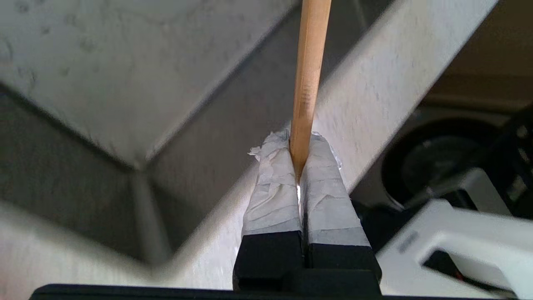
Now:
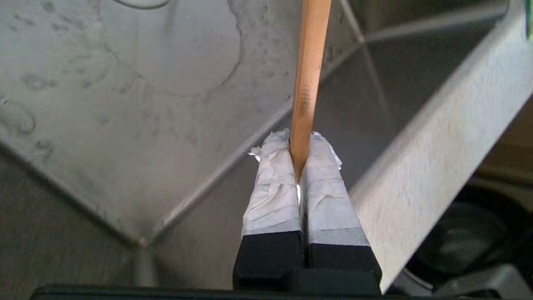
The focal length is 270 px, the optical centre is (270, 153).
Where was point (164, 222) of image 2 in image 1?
[155, 149]
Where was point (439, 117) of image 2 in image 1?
[406, 12]
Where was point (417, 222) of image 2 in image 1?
[386, 116]
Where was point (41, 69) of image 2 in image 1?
out of view
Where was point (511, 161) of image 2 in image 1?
[498, 93]
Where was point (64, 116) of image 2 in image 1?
[41, 43]
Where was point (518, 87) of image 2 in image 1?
out of view
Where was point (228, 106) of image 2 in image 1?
[206, 31]
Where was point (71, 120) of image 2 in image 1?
[49, 48]
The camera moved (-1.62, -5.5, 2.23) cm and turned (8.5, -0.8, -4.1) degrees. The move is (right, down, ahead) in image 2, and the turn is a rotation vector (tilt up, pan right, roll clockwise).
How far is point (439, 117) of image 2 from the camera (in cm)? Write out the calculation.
Match in image 1: (406, 12)
Lens distortion: small
With the camera's turn undone = (406, 12) rotated by (-8.5, 0.8, 4.1) degrees = (410, 68)
Parallax in y = 68 - 117 = -49 px
Pixels from centre = 68 - 153 = -85 px
Depth = (focal length * move down - pixels from centre * move ahead) / parallax = (270 * (-5.5) - (-85) * 2.23) / (-49) = (-1485 - (-189.55)) / (-49) = -1295.45 / (-49) = 26.4 cm
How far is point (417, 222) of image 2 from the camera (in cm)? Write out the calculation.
Match in image 1: (386, 116)
Lens distortion: small
With the camera's turn undone = (386, 116) rotated by (-8.5, 0.8, 4.1) degrees = (391, 165)
Parallax in y = 165 - 222 = -57 px
Pixels from centre = 165 - 153 = 12 px
Depth = (focal length * move down - pixels from centre * move ahead) / parallax = (270 * (-5.5) - 12 * 2.23) / (-57) = (-1485 - 26.76) / (-57) = -1511.76 / (-57) = 26.5 cm
